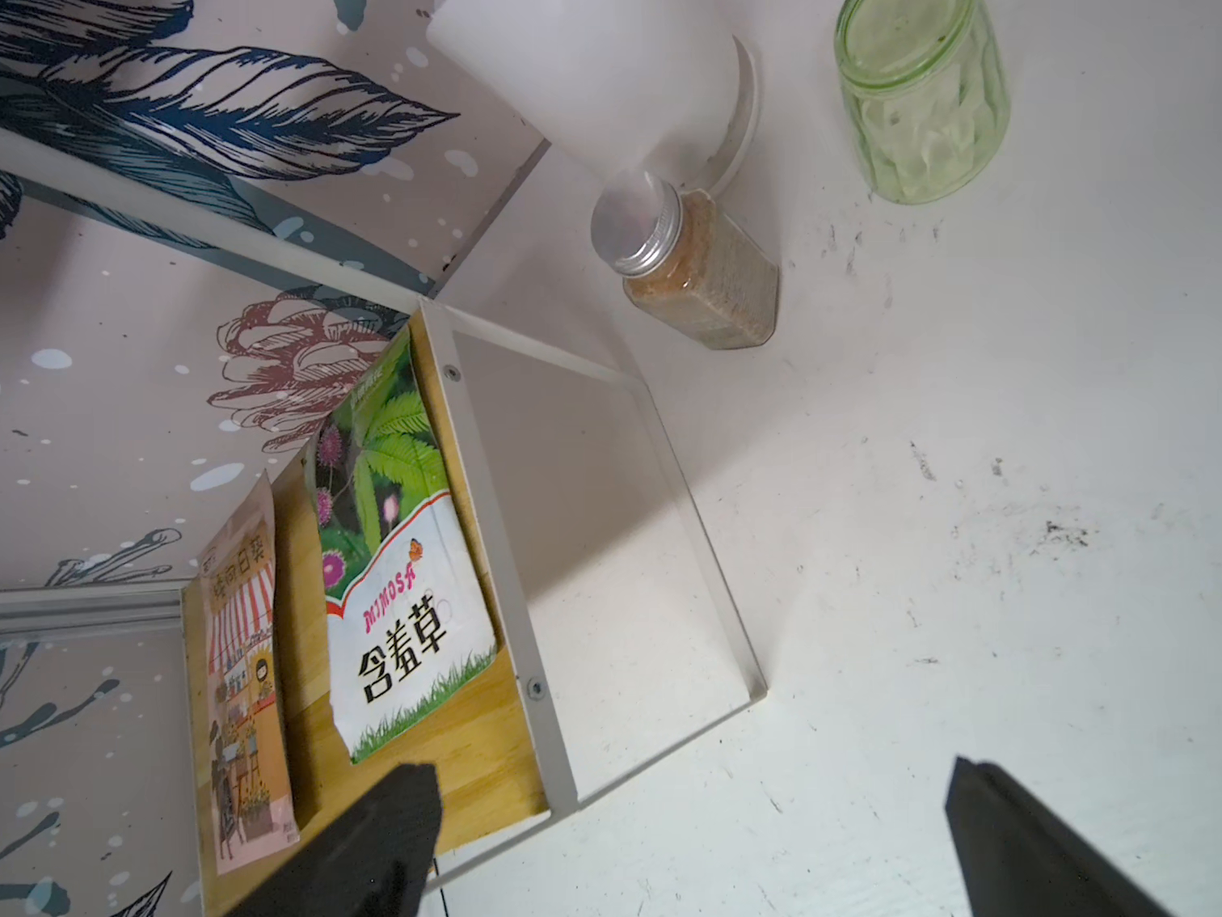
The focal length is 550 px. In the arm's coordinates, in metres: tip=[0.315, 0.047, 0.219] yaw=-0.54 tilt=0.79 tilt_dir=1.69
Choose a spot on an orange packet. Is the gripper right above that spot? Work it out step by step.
Orange packet: pixel (244, 698)
Spot straight below the gripper: (914, 645)
Gap right in the image: about -0.311 m
Gap up in the image: about -0.034 m
Image right, in the arm's axes = (cos(yaw), sin(yaw)) = (cos(-0.54), sin(-0.54)) = (0.858, -0.514)
Image up, in the arm's axes = (-sin(yaw), cos(yaw)) = (0.514, 0.858)
Move = gap right * image right + gap up * image up = -0.311 * (0.858, -0.514) + (-0.034) * (0.514, 0.858) = (-0.284, 0.131) m
Goal = tip + move = (0.315, 0.047) + (-0.284, 0.131) = (0.031, 0.178) m
Distance to move = sqrt((-0.284)^2 + 0.131^2) = 0.313 m
Lined up (within 0.02 m)? 0.313 >= 0.02, so no
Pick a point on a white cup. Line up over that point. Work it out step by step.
White cup: pixel (583, 75)
Spot straight below the gripper: (914, 645)
Gap right in the image: about -0.114 m
Gap up in the image: about 0.248 m
Image right, in the arm's axes = (cos(yaw), sin(yaw)) = (cos(-0.54), sin(-0.54)) = (0.858, -0.514)
Image up, in the arm's axes = (-sin(yaw), cos(yaw)) = (0.514, 0.858)
Move = gap right * image right + gap up * image up = -0.114 * (0.858, -0.514) + 0.248 * (0.514, 0.858) = (0.030, 0.271) m
Goal = tip + move = (0.315, 0.047) + (0.030, 0.271) = (0.345, 0.318) m
Distance to move = sqrt(0.030^2 + 0.271^2) = 0.273 m
Already lined up (within 0.02 m)? 0.273 >= 0.02, so no
